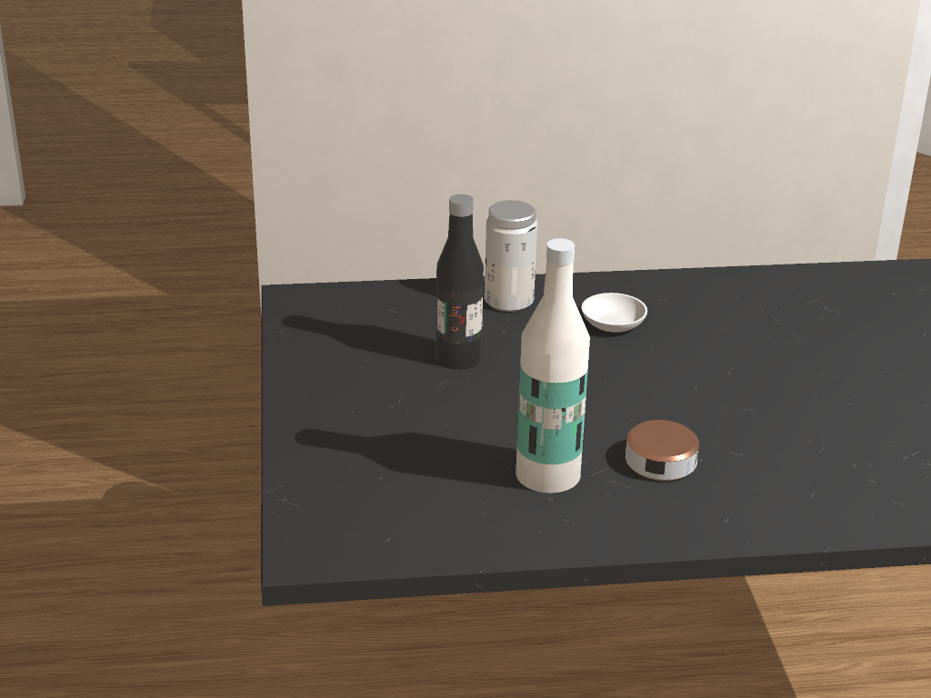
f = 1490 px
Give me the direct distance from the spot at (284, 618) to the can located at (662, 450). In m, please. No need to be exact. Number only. 0.9
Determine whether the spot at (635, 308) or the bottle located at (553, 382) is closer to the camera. bottle located at (553, 382)
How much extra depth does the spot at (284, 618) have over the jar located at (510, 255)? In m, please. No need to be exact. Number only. 0.4
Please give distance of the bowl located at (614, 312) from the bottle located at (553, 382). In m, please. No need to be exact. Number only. 0.5
